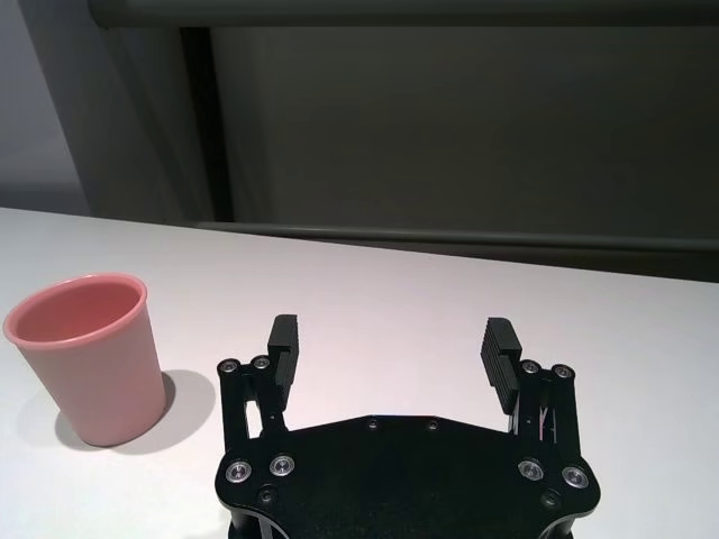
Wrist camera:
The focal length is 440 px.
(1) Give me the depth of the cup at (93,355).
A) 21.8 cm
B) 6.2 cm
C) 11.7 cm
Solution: A) 21.8 cm
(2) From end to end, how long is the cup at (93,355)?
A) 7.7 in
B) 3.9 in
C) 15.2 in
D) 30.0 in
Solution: B) 3.9 in
